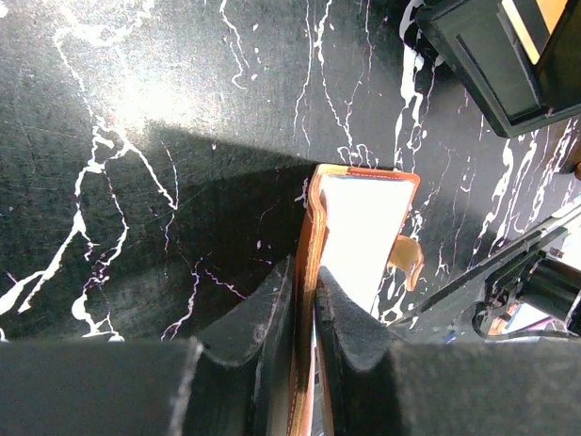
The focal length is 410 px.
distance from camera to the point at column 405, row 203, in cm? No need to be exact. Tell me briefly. About 23cm.
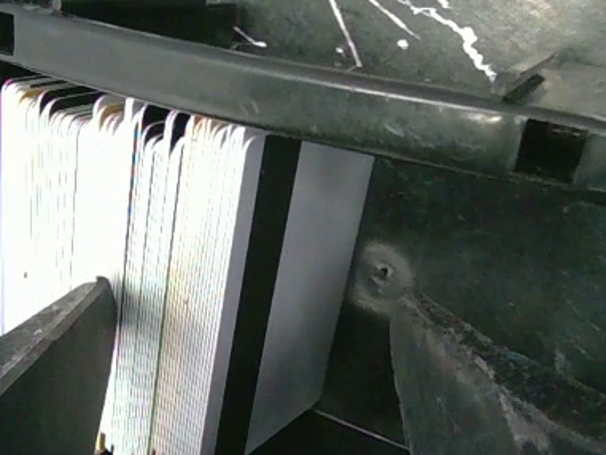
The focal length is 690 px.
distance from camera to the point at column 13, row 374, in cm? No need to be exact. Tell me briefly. About 9cm.
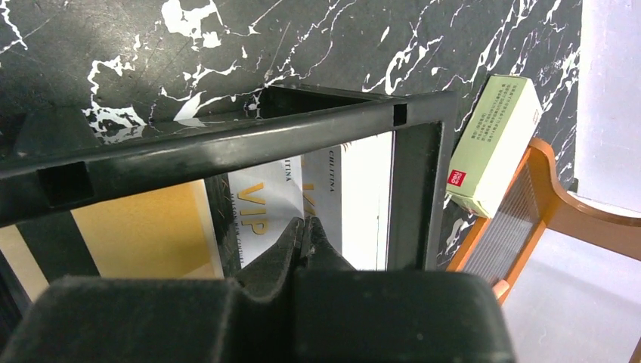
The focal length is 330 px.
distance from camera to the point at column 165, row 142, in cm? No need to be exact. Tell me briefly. About 7cm.
